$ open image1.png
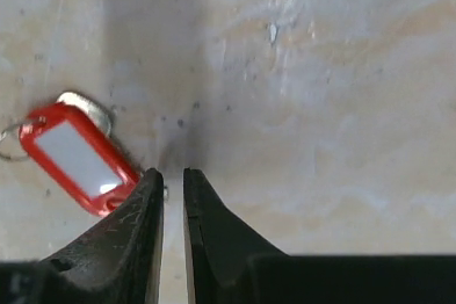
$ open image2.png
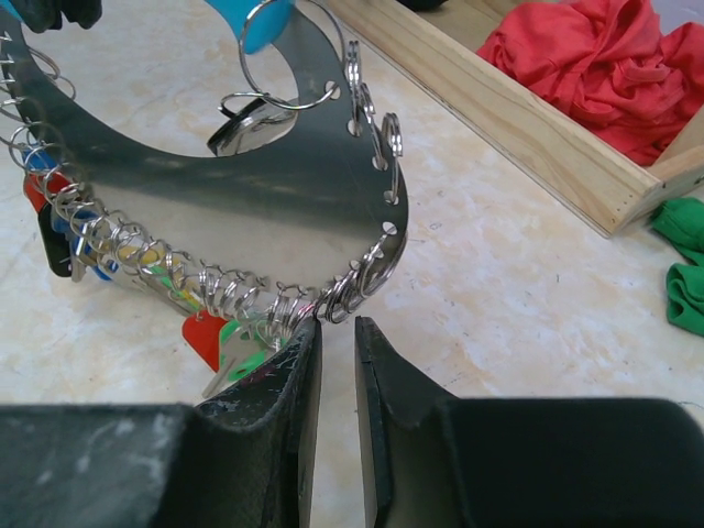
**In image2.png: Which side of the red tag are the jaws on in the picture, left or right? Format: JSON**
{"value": "right"}

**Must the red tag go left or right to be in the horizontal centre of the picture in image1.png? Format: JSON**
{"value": "right"}

